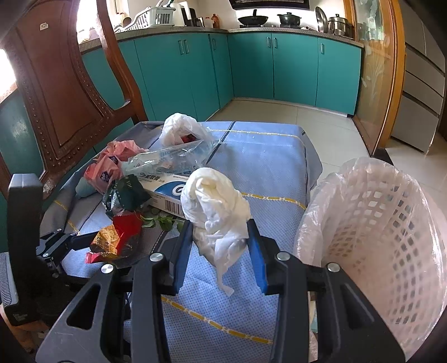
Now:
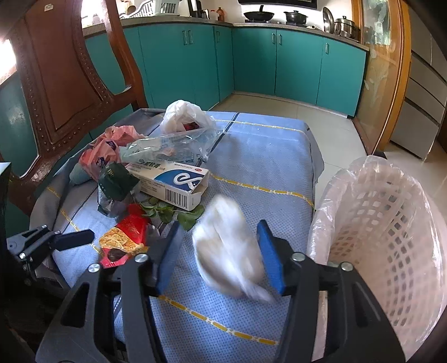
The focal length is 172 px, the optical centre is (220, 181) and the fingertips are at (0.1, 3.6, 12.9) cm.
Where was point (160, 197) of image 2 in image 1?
[161, 208]
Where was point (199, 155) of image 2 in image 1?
[195, 167]
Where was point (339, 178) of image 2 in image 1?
[329, 182]
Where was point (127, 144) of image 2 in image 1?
[129, 158]
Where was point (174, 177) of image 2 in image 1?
[172, 189]
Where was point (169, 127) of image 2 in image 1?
[167, 140]
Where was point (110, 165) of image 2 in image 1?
[119, 178]
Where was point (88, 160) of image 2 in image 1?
[92, 174]
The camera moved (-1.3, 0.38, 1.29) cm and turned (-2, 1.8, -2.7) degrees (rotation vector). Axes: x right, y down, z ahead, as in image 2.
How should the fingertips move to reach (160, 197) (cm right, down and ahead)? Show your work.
Match in image 1: (161, 208)
Lens distortion: small
With the camera's turn undone = (161, 208) rotated by (2, -1.8, 2.7) degrees = (154, 199)
Parallax in x = 154 - 160 = -6 px, too small to triangulate
Depth ~ 19.9 cm
Right of the camera ~ -7.3 cm
Down from the camera ~ 2.0 cm
Offset = (right, down, depth) - fingertips = (-7.3, 2.0, 19.9) - (0.1, 3.6, 12.9) = (-7.4, -1.6, 7.0) cm
Between the fingers? no
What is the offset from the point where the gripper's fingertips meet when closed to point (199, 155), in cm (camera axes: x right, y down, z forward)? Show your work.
Match in image 1: (195, 167)
Lens distortion: small
With the camera's turn undone = (195, 167) rotated by (2, -1.8, 2.7) degrees = (190, 160)
Parallax in x = 190 - 199 = -9 px, too small to triangulate
Depth ~ 23.2 cm
Right of the camera = (x - centre x) * depth / focal length = (199 - 220) * 23.2 / 172 = -2.8 cm
Down from the camera = (y - centre y) * depth / focal length = (155 - 181) * 23.2 / 172 = -3.5 cm
Offset = (right, down, depth) - fingertips = (-2.8, -3.5, 23.2) - (0.1, 3.6, 12.9) = (-2.9, -7.1, 10.3) cm
Between the fingers? no
